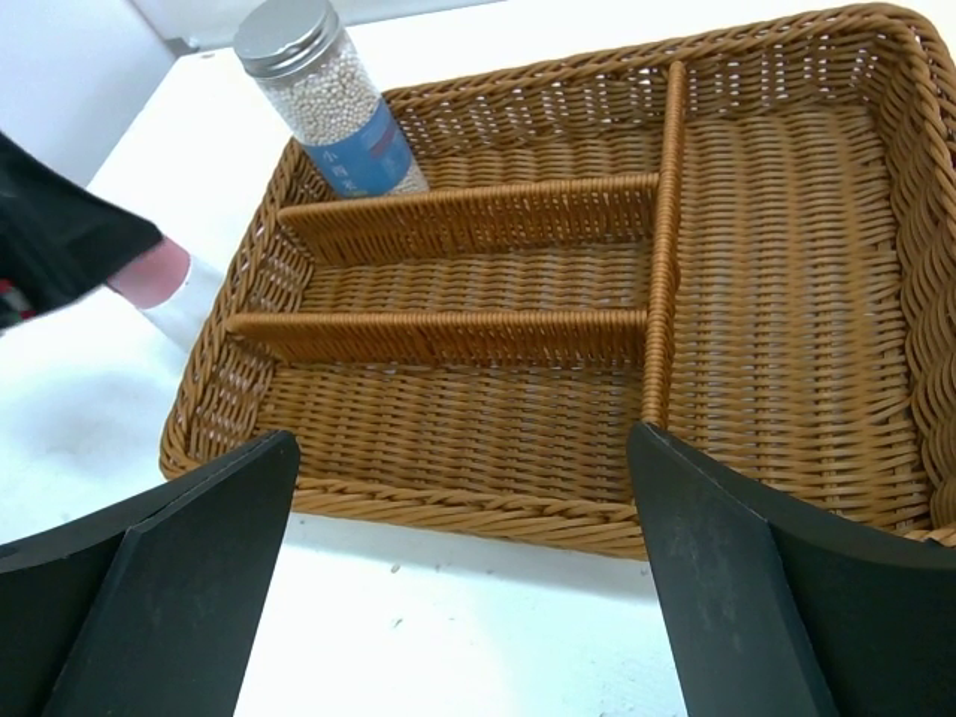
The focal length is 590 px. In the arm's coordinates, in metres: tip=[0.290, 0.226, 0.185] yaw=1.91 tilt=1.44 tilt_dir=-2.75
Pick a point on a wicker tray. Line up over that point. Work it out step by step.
Wicker tray: pixel (814, 380)
Going straight down, the gripper lands at: (562, 545)
Offset right in the picture ≈ 0.117 m
Offset up in the picture ≈ 0.077 m
Picture right, in the arm's axes = (cos(yaw), sin(yaw)) = (cos(1.91), sin(1.91)) = (-0.333, 0.943)
Picture up, in the arm's axes = (-sin(yaw), cos(yaw)) = (-0.943, -0.333)
Move = offset right × picture right + offset up × picture up = 0.117 × (-0.333, 0.943) + 0.077 × (-0.943, -0.333) = (-0.112, 0.085) m
Goal = tip + move = (0.290, 0.226) + (-0.112, 0.085) = (0.178, 0.311) m
Distance to move = √((-0.112)² + 0.085²) = 0.141 m
Lined up to begin with (within 0.02 m)? 0.141 ≥ 0.02, so no
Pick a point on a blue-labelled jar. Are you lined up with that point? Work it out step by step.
Blue-labelled jar: pixel (293, 45)
Going straight down, the gripper lands at: (562, 545)
Offset right in the picture ≈ -0.094 m
Offset up in the picture ≈ 0.235 m
Picture right, in the arm's axes = (cos(yaw), sin(yaw)) = (cos(1.91), sin(1.91)) = (-0.333, 0.943)
Picture up, in the arm's axes = (-sin(yaw), cos(yaw)) = (-0.943, -0.333)
Move = offset right × picture right + offset up × picture up = -0.094 × (-0.333, 0.943) + 0.235 × (-0.943, -0.333) = (-0.190, -0.167) m
Goal = tip + move = (0.290, 0.226) + (-0.190, -0.167) = (0.100, 0.059) m
Distance to move = √((-0.190)² + (-0.167)²) = 0.253 m
Lined up (within 0.02 m)? 0.253 ≥ 0.02, so no
